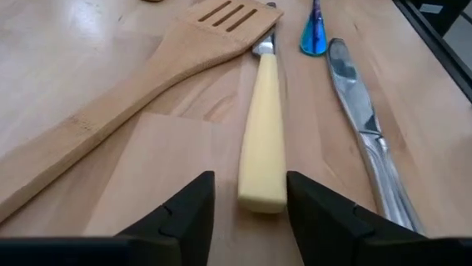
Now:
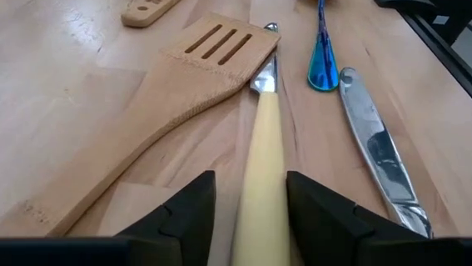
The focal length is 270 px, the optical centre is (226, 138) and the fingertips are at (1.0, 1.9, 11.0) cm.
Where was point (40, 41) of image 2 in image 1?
[68, 10]
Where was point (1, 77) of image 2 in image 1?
[38, 37]
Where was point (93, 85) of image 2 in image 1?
[117, 45]
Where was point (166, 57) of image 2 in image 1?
[181, 23]
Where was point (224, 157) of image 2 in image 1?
[228, 98]
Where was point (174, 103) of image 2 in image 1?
[187, 58]
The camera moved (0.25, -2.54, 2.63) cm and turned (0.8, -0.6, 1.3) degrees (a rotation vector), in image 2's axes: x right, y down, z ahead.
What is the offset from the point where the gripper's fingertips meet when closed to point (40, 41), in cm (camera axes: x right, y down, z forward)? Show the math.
Match in image 1: (68, 10)
Lens distortion: small
With the camera's turn undone = (68, 10) rotated by (-0.8, 0.6, -1.3) degrees = (70, 19)
Parallax in x = 70 - 40 = 30 px
Pixels from centre = 70 - 226 = -156 px
Depth = (focal length * move right - pixels from centre * move ahead) / parallax = (270 * 0.25 - (-156) * 2.63) / 30 = (67.5 - (-410.28)) / 30 = 477.78 / 30 = 15.9 cm
Right of the camera ~ -11.1 cm
Down from the camera ~ -5.8 cm
Offset = (right, down, depth) - fingertips = (-11.1, -5.8, 15.9) - (1.0, 1.9, 11.0) = (-12.1, -7.7, 4.9) cm
Would closing now pinch that exact spot? no
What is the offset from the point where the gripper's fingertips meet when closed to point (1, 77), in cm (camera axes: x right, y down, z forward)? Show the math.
Match in image 1: (38, 37)
Lens distortion: small
With the camera's turn undone = (38, 37) rotated by (-0.8, 0.6, -1.3) degrees = (41, 46)
Parallax in x = 41 - 1 = 40 px
Pixels from centre = 41 - 226 = -185 px
Depth = (focal length * move right - pixels from centre * move ahead) / parallax = (270 * 0.25 - (-185) * 2.63) / 40 = (67.5 - (-486.55)) / 40 = 554.05 / 40 = 13.9 cm
Right of the camera ~ -11.8 cm
Down from the camera ~ -3.1 cm
Offset = (right, down, depth) - fingertips = (-11.8, -3.1, 13.9) - (1.0, 1.9, 11.0) = (-12.8, -5.0, 2.9) cm
Would closing now pinch that exact spot? no
